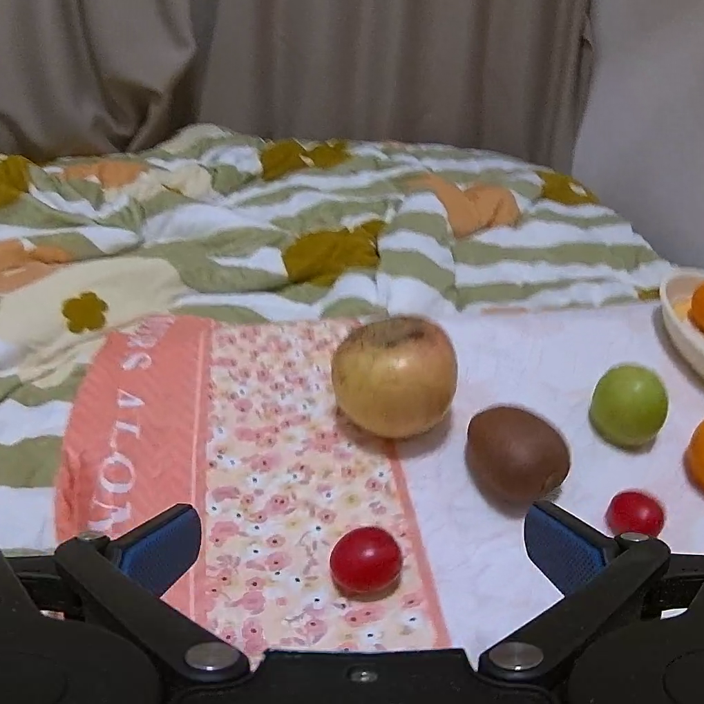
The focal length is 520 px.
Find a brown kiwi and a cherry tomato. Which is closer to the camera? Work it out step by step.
Brown kiwi: at (516, 457), depth ≈ 25.6 cm
Cherry tomato: at (366, 559), depth ≈ 22.3 cm
Comparison: 22.3 < 25.6
Closer: cherry tomato
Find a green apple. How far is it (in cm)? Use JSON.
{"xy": [627, 412], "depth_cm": 29.4}
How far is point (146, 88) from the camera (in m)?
1.005
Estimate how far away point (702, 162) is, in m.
0.901
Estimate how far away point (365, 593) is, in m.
0.233
